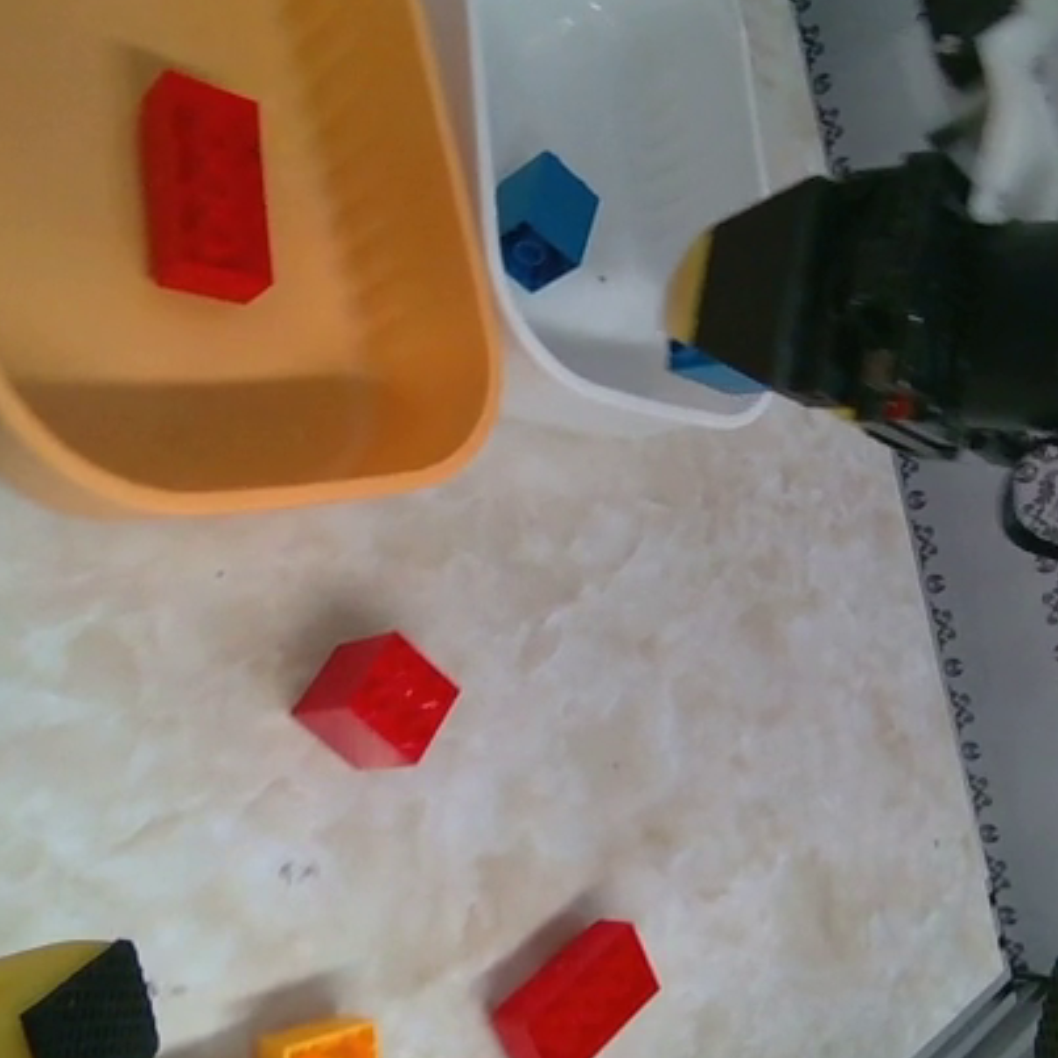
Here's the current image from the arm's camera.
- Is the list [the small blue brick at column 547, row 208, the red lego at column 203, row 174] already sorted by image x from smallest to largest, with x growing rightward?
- No
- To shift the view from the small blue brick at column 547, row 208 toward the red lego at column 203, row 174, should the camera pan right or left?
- Left
